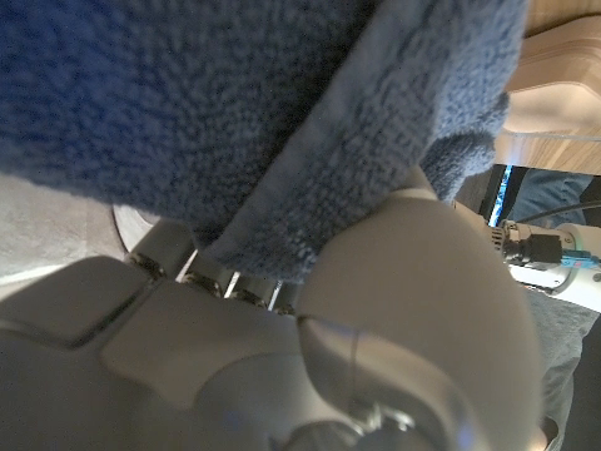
> am i right that point <49, 229> is further from camera than point <581, 123>
Yes or no?
yes
> distance from camera to point <562, 157>?
0.542m
> Need depth of point <580, 62> from the camera.
0.226m
> Let me check the distance from point <49, 229> to point <562, 157>.
0.859m
> What is the depth value of point <537, 155>?
0.568m
